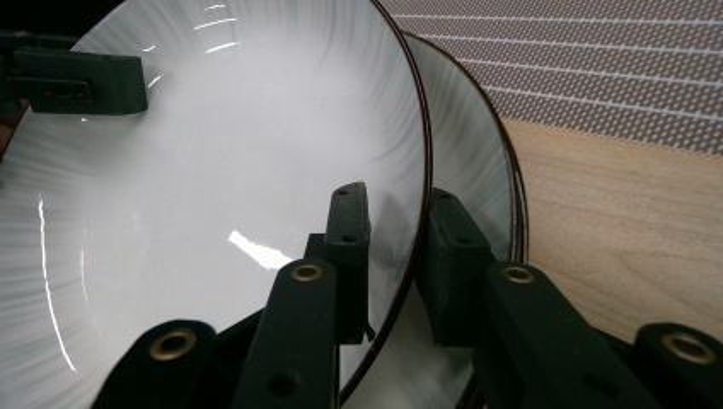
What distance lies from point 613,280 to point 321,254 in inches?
3.33

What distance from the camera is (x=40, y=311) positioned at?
150mm

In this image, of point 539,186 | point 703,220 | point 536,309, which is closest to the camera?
point 536,309

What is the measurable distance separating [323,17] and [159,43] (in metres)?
0.077

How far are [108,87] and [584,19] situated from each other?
190 mm

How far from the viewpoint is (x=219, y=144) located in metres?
0.162

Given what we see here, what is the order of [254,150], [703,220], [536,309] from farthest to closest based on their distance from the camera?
[254,150] > [703,220] > [536,309]

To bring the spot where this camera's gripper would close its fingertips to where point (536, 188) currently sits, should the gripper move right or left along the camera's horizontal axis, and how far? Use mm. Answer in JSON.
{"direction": "right", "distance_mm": 51}

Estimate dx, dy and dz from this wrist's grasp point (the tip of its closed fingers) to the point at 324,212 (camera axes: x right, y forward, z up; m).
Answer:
(-0.021, 0.016, 0.004)

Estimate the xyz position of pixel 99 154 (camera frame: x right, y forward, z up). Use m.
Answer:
(-0.117, 0.166, 0.023)

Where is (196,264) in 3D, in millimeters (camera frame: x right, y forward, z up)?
(-67, 152, -25)

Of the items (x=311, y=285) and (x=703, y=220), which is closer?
(x=311, y=285)

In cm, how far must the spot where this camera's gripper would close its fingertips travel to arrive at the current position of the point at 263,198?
5.9

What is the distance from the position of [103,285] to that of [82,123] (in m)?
0.072

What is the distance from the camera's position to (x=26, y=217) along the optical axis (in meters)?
0.162

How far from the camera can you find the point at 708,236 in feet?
0.329

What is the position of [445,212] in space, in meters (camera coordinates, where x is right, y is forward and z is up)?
(0.020, 0.086, -0.002)

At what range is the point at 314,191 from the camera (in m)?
0.135

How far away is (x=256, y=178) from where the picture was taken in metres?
0.152

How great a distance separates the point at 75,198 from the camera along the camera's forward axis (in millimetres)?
166

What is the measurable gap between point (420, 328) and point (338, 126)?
0.257 feet

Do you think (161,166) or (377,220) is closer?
(377,220)

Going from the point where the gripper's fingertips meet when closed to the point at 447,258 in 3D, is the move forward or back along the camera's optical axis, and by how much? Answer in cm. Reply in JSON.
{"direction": "back", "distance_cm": 4.0}

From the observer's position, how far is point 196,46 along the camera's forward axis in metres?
0.162

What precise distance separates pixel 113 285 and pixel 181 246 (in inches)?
1.43

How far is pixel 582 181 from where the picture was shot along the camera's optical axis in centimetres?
12.0

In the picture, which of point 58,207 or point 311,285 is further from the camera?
point 58,207
